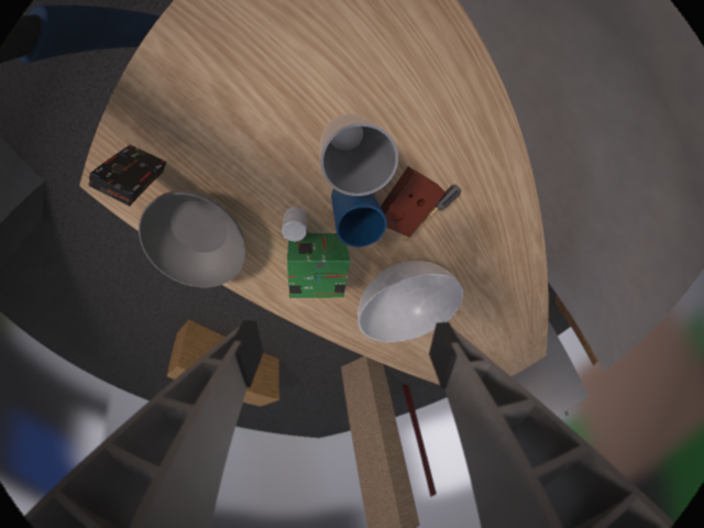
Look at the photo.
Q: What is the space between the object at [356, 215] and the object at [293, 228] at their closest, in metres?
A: 0.04 m.
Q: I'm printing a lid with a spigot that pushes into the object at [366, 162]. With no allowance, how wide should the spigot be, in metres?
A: 0.06 m.
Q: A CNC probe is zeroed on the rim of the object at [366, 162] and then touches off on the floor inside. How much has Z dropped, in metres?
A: 0.10 m.
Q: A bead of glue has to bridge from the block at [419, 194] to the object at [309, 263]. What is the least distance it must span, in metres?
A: 0.05 m.
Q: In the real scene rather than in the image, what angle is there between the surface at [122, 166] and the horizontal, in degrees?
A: 90 degrees.
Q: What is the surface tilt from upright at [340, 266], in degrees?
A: 88 degrees.
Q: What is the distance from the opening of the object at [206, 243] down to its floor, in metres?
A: 0.04 m.
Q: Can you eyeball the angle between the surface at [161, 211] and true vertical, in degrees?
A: 47 degrees.
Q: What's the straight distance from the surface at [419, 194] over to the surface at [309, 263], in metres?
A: 0.17 m.
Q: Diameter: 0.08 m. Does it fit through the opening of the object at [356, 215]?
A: No.
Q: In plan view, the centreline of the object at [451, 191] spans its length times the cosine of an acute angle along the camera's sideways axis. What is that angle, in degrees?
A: 51 degrees.
